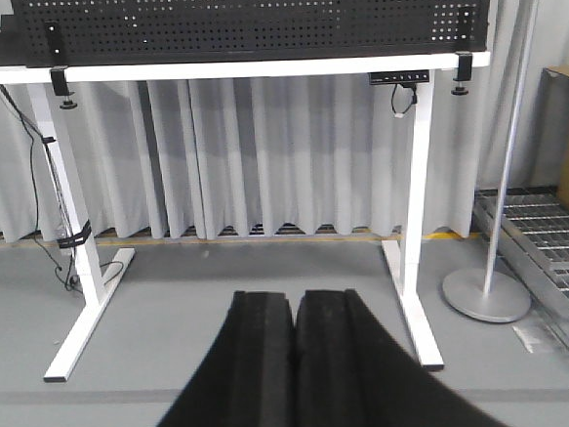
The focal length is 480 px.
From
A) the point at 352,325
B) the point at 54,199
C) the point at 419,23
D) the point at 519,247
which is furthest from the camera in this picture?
the point at 54,199

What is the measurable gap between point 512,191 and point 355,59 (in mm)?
1382

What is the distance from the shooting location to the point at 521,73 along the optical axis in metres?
1.347

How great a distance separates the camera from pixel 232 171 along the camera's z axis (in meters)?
1.919

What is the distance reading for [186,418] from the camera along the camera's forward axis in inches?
2.95

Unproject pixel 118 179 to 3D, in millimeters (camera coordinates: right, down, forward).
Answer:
(-667, -138, 1976)

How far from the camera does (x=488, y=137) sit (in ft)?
6.503

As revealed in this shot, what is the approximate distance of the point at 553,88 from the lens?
6.333 feet

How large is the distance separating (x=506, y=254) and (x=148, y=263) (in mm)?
1361

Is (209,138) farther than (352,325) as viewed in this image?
Yes

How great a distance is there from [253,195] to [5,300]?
966mm

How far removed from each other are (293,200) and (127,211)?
69.2cm

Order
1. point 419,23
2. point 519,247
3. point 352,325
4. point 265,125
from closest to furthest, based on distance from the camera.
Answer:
point 352,325
point 419,23
point 519,247
point 265,125

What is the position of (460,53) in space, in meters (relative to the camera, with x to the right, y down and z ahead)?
(0.381, -0.348, 1.043)

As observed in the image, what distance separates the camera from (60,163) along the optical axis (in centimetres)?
142.8

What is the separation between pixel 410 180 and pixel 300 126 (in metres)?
0.556

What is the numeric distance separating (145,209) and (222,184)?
1.169 ft

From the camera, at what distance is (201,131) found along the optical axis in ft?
6.035

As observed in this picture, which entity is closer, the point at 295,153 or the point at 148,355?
the point at 148,355

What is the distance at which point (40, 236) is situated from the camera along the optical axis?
213.5cm

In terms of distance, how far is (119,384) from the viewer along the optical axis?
1.389 m

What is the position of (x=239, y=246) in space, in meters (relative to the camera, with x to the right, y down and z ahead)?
(-0.186, 0.139, 2.032)
